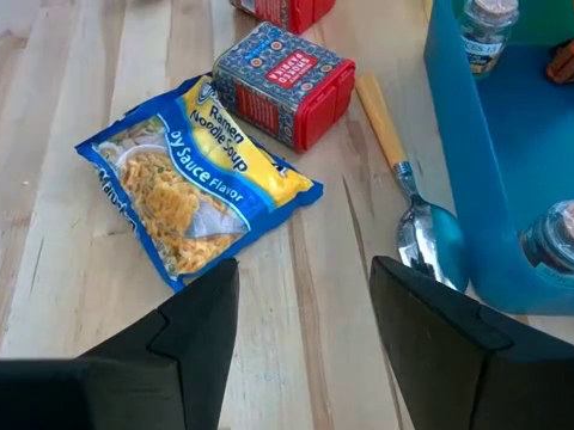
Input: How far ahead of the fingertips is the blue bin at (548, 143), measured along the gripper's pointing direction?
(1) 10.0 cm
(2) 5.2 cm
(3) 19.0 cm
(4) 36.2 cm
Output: (3)
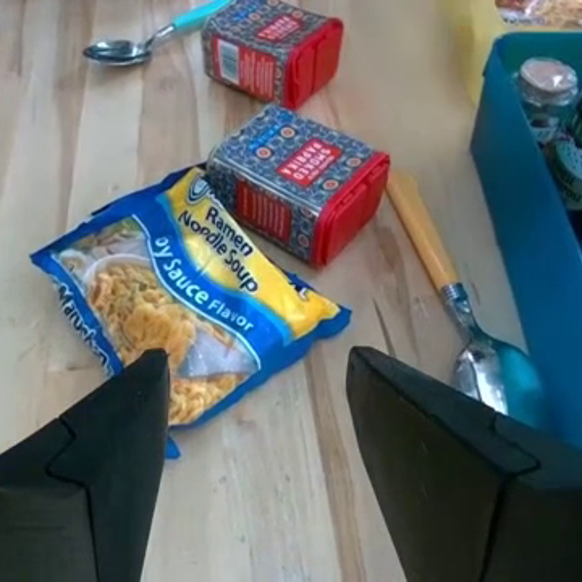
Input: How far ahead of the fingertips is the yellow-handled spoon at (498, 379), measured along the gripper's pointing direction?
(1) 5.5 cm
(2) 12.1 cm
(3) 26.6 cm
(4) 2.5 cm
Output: (2)
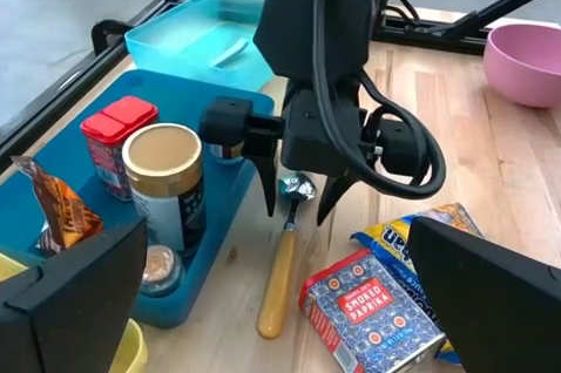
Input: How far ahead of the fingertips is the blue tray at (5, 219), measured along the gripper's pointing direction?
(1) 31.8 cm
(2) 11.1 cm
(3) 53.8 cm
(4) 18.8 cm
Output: (4)
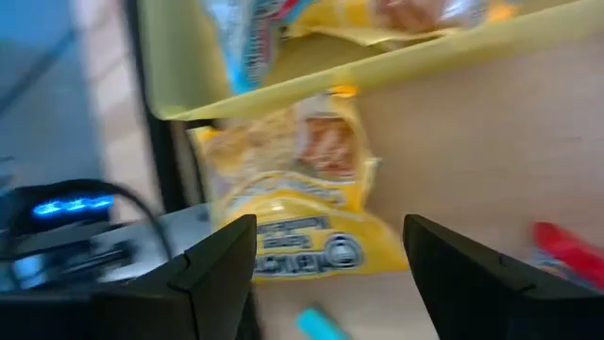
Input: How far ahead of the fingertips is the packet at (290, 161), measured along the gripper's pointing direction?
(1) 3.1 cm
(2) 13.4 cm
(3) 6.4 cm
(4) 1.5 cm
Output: (3)
